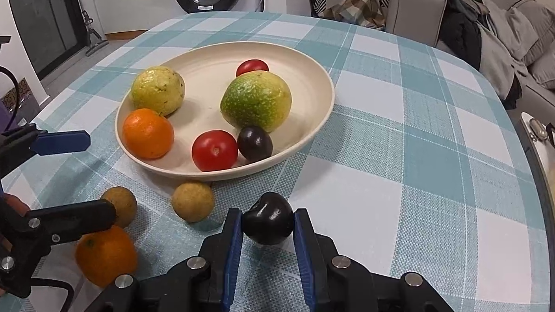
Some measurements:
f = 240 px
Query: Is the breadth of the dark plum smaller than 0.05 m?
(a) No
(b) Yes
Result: (b)
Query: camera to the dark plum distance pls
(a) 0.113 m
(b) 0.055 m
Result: (a)
